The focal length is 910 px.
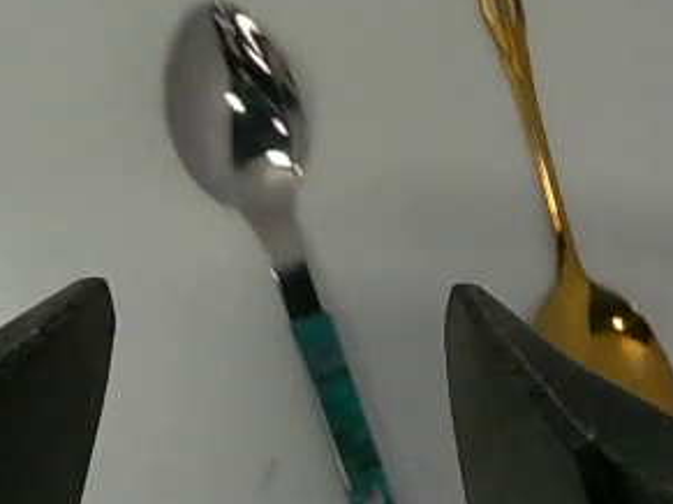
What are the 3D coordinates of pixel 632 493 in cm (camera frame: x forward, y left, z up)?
(6.8, -2.1, -1.7)

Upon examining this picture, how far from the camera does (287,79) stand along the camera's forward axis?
0.298 m

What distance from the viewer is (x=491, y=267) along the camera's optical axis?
1.019ft

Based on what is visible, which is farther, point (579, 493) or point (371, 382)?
point (371, 382)

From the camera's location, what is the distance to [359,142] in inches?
11.98

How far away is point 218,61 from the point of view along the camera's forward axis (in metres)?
0.295

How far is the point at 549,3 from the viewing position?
32.2cm

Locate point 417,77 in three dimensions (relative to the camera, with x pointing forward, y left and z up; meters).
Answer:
(0.310, -0.028, 0.060)

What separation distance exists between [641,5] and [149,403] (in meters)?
0.223

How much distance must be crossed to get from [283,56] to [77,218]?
8.6cm

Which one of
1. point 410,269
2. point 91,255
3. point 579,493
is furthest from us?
point 410,269

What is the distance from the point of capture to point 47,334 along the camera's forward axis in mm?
115

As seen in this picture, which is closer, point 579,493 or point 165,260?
point 579,493

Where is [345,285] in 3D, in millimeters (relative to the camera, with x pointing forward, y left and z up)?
(299, -3, -11)

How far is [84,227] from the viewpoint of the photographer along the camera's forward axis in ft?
0.932

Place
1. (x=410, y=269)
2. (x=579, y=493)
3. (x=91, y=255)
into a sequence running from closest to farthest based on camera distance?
1. (x=579, y=493)
2. (x=91, y=255)
3. (x=410, y=269)

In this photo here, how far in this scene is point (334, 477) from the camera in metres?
0.294

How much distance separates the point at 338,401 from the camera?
0.289m

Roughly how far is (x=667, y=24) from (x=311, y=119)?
0.456ft

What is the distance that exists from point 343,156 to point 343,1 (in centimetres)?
5.4

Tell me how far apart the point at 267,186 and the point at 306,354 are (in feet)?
0.182

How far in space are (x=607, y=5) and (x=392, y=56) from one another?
0.084 meters
